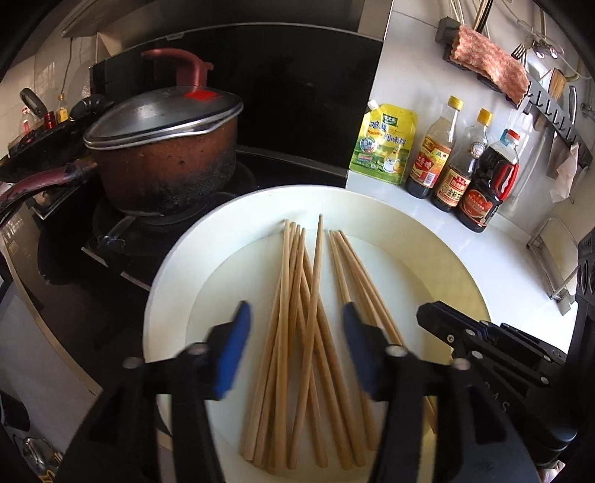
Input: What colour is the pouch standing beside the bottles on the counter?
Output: The pouch is yellow and green.
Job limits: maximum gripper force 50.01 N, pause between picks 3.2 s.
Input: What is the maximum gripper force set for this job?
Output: The maximum gripper force is 50.01 N.
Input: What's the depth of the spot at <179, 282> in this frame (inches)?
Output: 6.2 inches.
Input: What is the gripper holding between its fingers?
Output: Nothing clearly in its grip
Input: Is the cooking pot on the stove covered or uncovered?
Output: The pot is covered with a lid.
